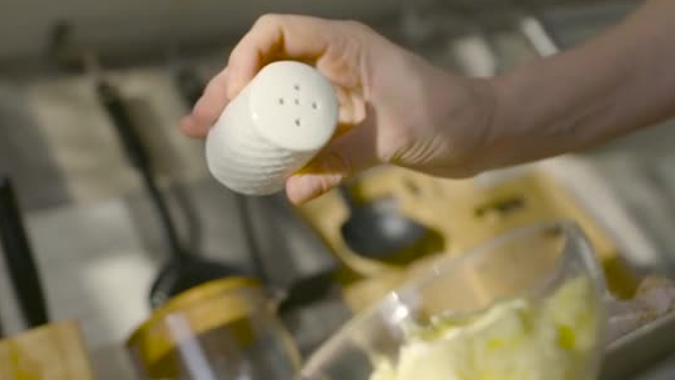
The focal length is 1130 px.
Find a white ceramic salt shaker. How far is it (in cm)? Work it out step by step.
Location: (272, 128)
Edge pixels: (222, 183), (322, 75)
Apparent size = √((322 − 222)² + (183 − 75)²) = 147 px
True size ≈ 7.5 cm
Depth = focal length × true size ÷ apparent size = 1130 × 7.5 ÷ 147 = 57.7 cm
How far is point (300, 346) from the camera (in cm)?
84.3
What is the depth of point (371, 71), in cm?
66.6
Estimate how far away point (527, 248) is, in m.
0.630
